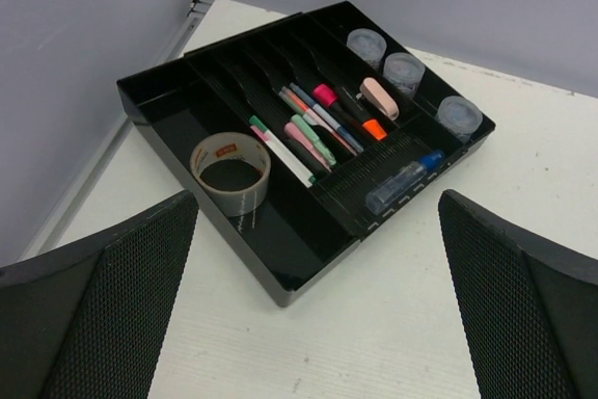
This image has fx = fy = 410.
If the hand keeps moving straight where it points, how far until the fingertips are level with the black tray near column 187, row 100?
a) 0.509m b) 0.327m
b)
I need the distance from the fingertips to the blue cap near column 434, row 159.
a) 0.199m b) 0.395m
b)
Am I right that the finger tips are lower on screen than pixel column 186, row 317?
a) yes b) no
b)
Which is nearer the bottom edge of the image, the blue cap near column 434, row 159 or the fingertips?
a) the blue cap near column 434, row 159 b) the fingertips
b)
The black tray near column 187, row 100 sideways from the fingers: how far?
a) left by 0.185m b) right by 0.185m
a)
